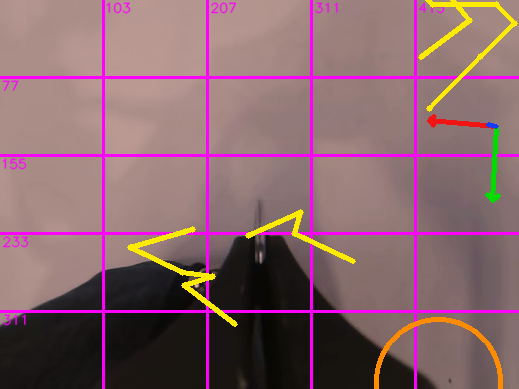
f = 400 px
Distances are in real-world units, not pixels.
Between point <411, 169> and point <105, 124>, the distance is 22.9 centimeters.
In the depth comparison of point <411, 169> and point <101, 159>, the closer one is point <411, 169>.
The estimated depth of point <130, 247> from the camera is 28.5 centimeters.
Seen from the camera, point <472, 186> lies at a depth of 23.0 centimeters.
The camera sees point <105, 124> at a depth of 31.5 centimeters.
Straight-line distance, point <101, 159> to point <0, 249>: 10.5 centimeters.
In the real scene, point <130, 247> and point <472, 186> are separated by 22.6 centimeters, point to point.
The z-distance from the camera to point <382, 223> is 24.1 centimeters.
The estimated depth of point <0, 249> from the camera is 30.9 centimeters.
